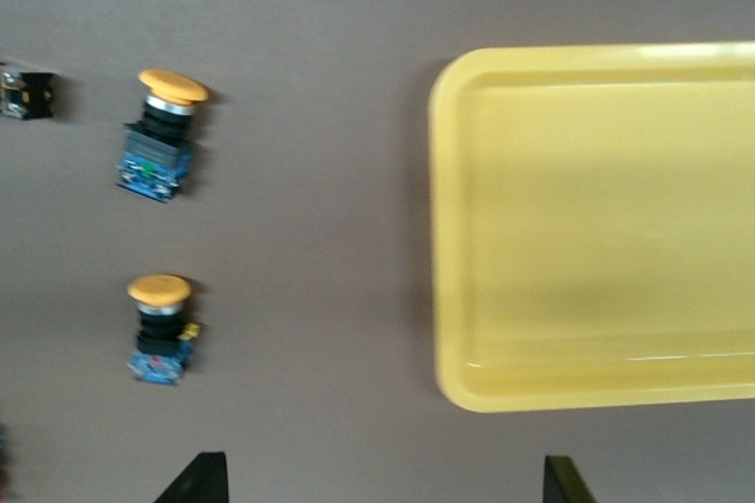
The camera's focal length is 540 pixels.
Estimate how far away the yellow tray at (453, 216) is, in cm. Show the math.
True size ≈ 26.6 cm
Edges: (647, 45), (657, 403)
Apparent size = √((657 - 647)² + (403 - 45)²) = 358 px
Distance = focal length × true size / apparent size = 540 × 26.6 / 358 = 40.1 cm
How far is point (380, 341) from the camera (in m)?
0.427
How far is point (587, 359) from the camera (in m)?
0.440
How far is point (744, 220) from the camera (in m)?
0.404
